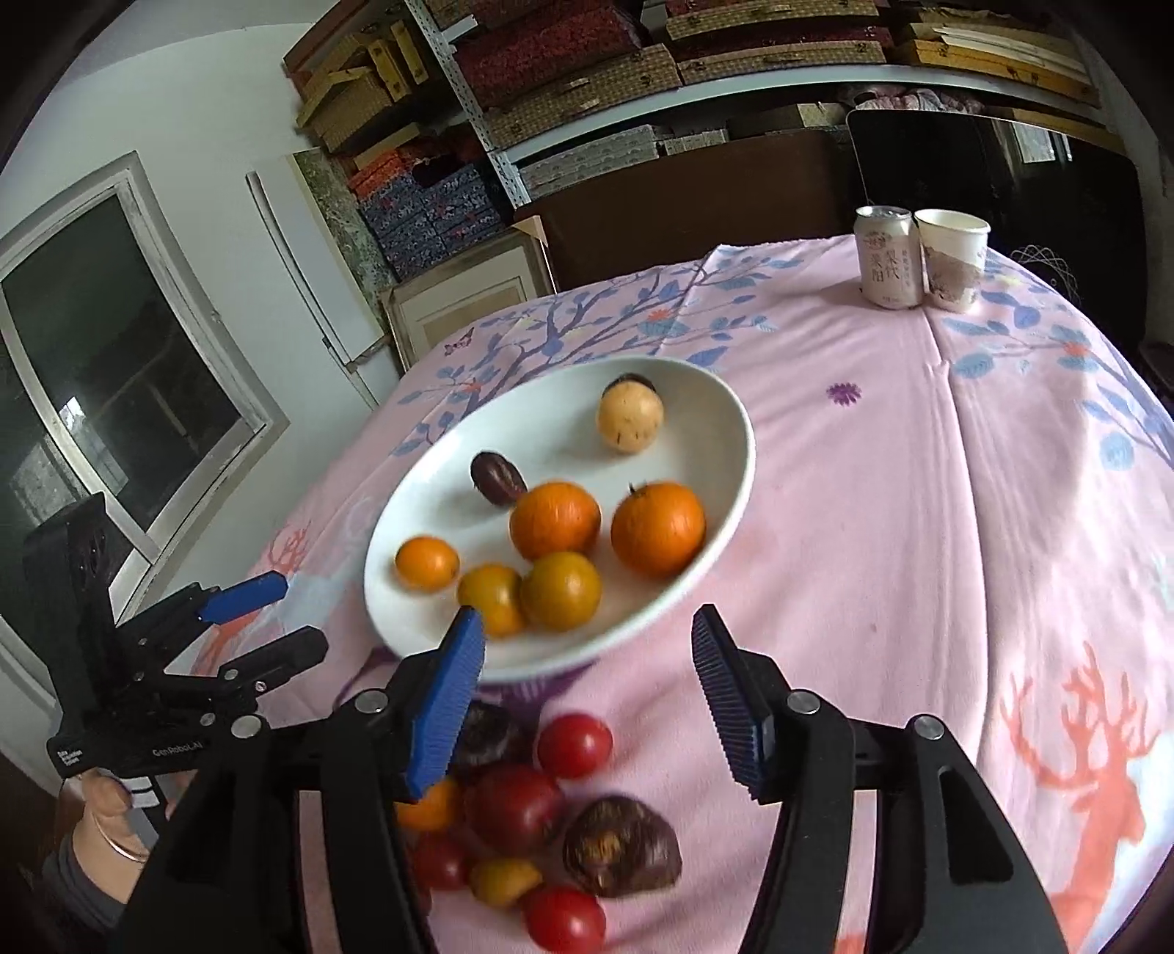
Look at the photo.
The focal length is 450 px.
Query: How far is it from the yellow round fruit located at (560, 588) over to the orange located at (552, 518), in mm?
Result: 37
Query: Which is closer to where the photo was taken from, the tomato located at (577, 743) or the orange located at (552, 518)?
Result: tomato
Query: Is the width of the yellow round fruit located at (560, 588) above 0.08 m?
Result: no
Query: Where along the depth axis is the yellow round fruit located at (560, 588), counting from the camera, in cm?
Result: 19.5
